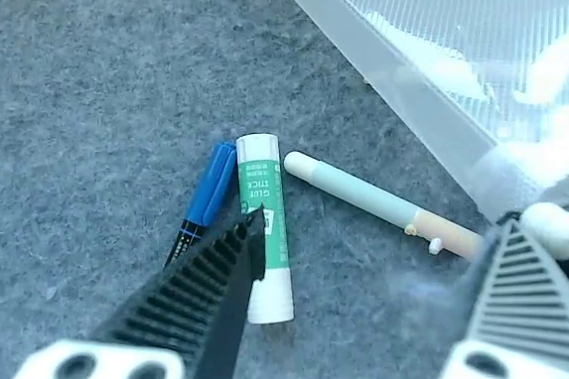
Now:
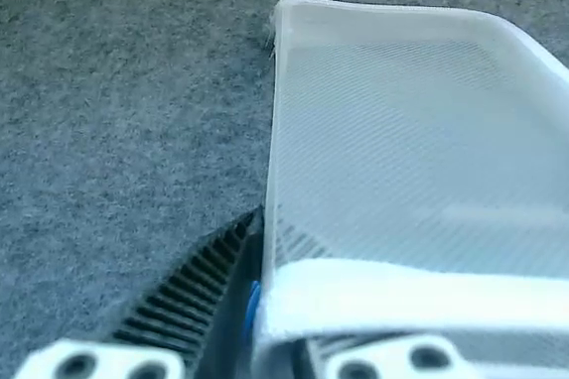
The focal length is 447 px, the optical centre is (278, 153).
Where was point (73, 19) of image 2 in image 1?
out of view
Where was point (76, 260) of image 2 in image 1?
[63, 145]
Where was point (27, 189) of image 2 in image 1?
[1, 87]
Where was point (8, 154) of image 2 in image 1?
out of view
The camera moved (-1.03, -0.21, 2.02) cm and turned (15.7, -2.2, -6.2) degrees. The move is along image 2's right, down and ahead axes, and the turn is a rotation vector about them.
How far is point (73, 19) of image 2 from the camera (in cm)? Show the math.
Match in image 1: out of view, so can't triangulate
Depth by eye ≈ 28.6 cm
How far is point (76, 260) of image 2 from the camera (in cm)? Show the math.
Match in image 1: (63, 145)
Lens distortion: small
Without the rotation = (63, 145) rotated by (-15.7, 2.2, 6.2) degrees = (74, 246)
Shift in y = 246 − 260 = -14 px
Pixels from centre = 246 − 153 = 93 px
Depth = (focal length × move down − pixels from centre × move ahead) / shift = (447 × (-0.21) − 93 × 2.02) / (-14) = (-93.87 − 187.86) / (-14) = -281.73 / (-14) = 20.1 cm
